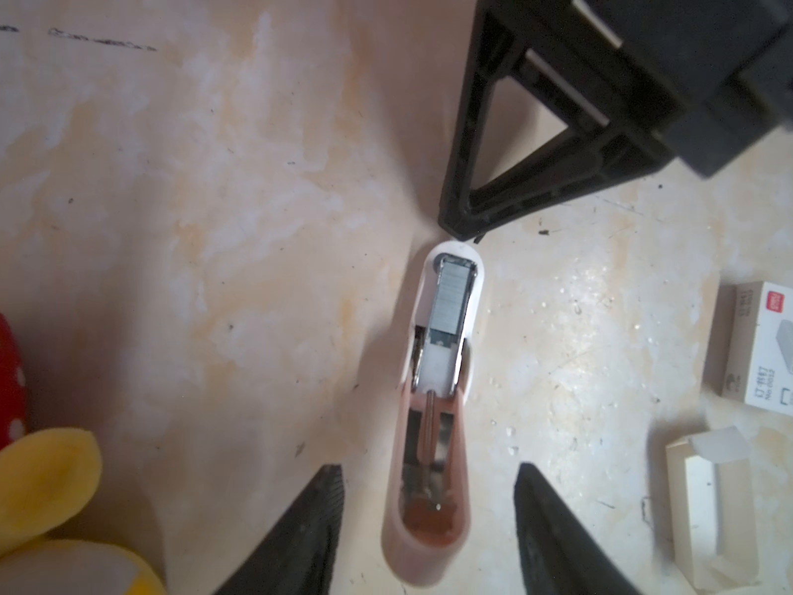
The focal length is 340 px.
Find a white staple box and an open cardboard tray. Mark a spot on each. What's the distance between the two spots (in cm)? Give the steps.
White staple box: pixel (763, 347), depth ≈ 15.4 cm
Open cardboard tray: pixel (712, 509), depth ≈ 16.5 cm
Difference in the image plane ≈ 7.7 cm
Depth difference = 16.5 − 15.4 = 1.1 cm
Total distance = √(difference in the image plane² + depth difference²) = √(7.7² + 1.1²) = 7.8 cm
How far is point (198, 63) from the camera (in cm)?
14.8
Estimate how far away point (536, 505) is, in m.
0.078
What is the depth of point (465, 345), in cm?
14.1
